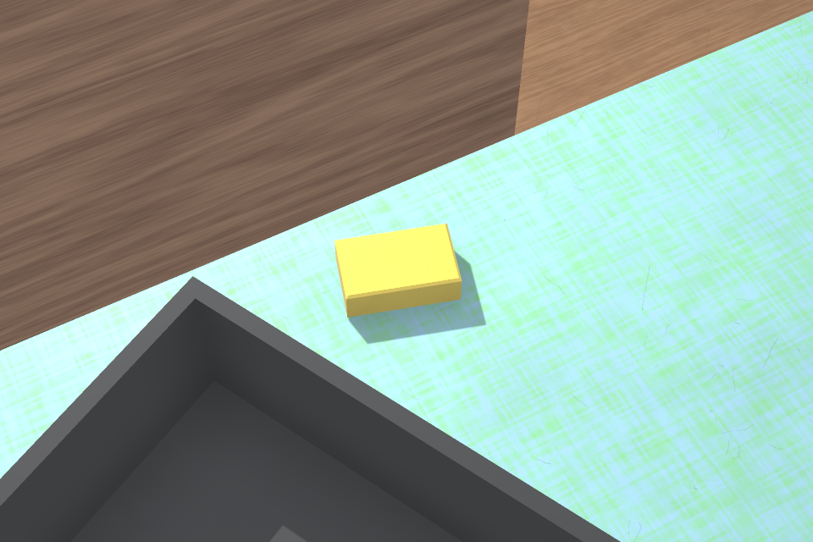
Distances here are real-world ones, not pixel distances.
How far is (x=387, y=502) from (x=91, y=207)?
0.571 m

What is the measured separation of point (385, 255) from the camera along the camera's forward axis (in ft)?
2.144

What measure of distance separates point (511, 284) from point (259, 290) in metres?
0.126

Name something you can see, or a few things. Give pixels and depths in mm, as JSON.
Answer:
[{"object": "block", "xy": [397, 270], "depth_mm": 649}]

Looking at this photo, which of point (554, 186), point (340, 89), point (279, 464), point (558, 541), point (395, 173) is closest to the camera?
point (558, 541)

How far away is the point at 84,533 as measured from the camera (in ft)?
1.931

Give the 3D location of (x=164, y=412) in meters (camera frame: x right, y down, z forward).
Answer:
(-0.109, 0.064, 0.603)

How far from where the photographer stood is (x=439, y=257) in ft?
2.142

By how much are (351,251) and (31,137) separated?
43.4 cm

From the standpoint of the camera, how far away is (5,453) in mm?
614

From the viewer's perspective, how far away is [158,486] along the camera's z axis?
601 millimetres

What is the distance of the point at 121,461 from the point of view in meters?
0.590

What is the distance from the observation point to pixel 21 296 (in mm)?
1131

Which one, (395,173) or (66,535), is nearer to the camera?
(66,535)

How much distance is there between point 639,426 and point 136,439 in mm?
231

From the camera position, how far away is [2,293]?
1116mm

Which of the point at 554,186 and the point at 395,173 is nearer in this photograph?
the point at 554,186

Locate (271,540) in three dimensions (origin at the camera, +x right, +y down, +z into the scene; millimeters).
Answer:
(-60, 119, 587)
